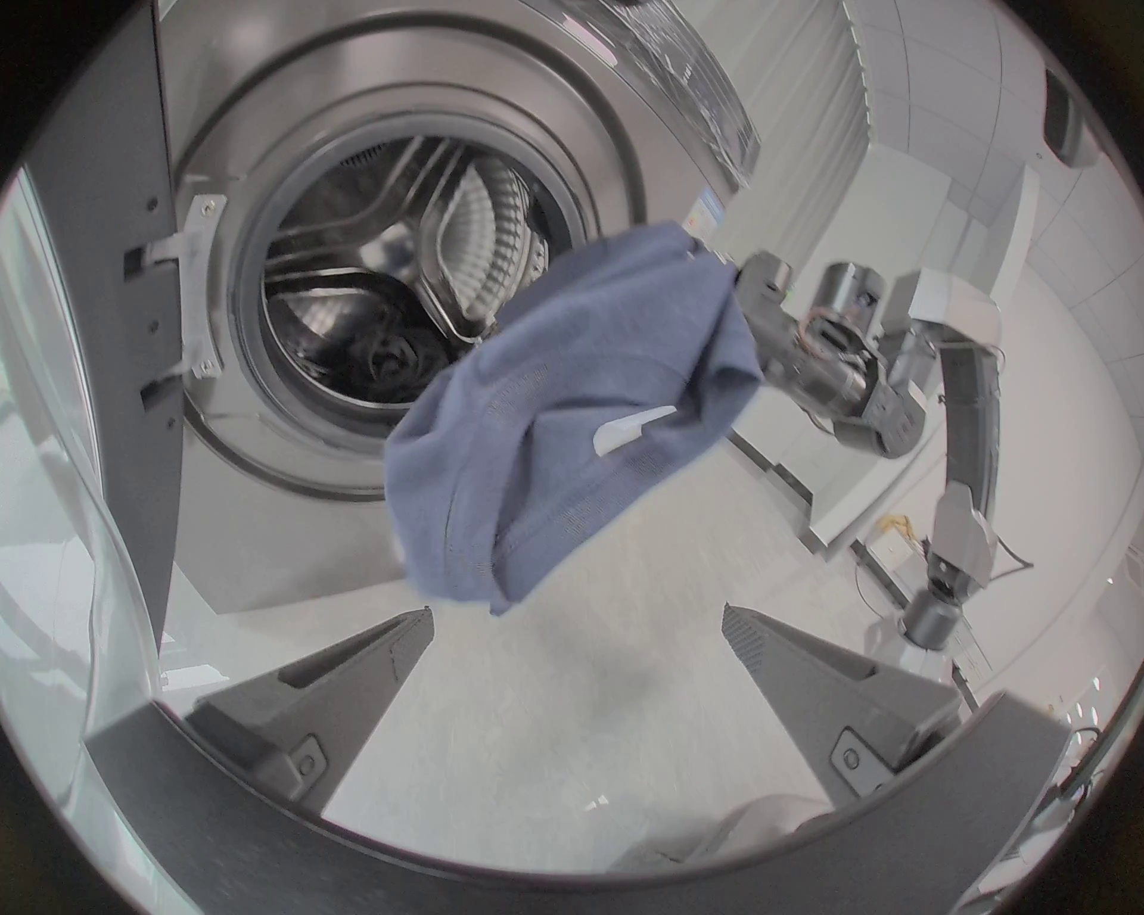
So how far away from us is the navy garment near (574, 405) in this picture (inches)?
About 6 inches.

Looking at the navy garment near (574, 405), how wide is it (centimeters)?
About 10 centimeters.

